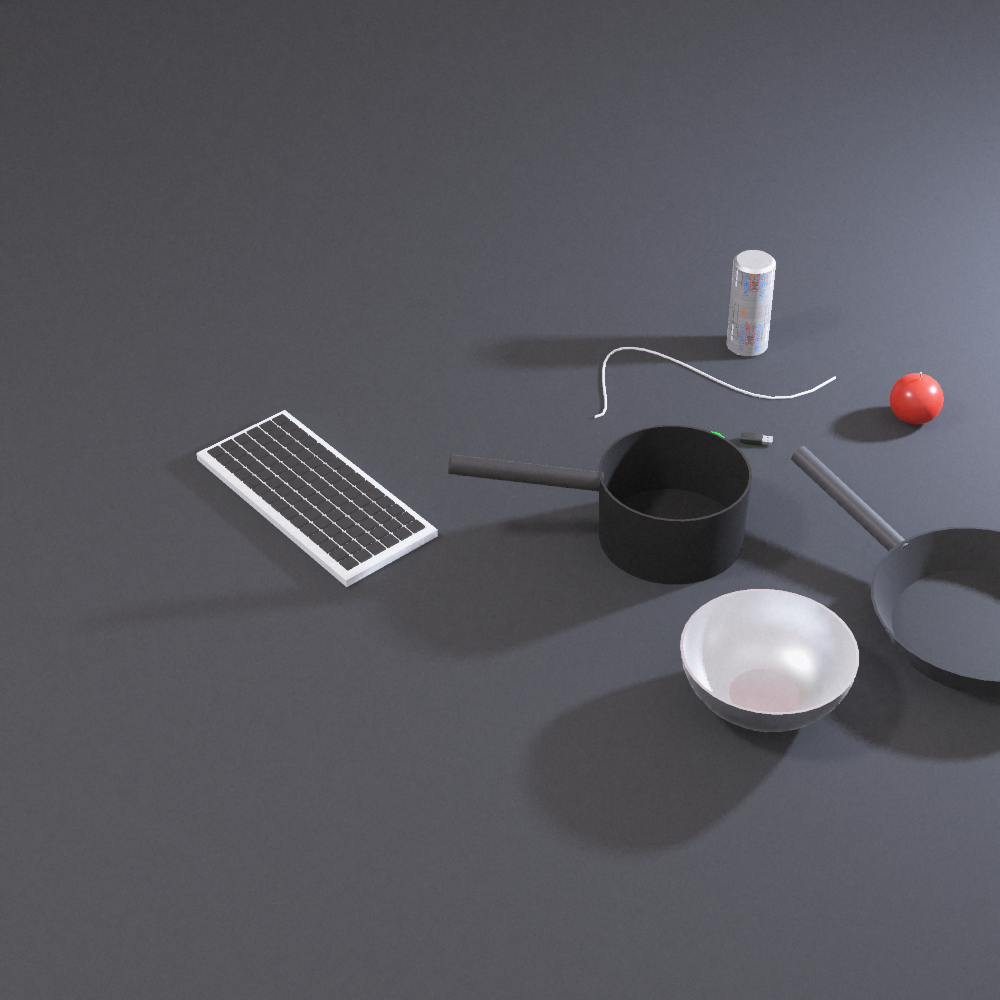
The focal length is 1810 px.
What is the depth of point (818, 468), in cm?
206.0
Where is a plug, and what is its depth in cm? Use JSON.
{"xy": [755, 439], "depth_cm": 219.7}
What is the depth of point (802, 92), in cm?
289.5
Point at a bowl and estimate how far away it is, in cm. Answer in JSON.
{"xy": [768, 659], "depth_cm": 191.3}
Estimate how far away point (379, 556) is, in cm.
203.6
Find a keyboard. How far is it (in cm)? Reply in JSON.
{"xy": [317, 497], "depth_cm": 211.2}
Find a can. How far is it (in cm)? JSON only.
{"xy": [750, 303], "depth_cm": 228.5}
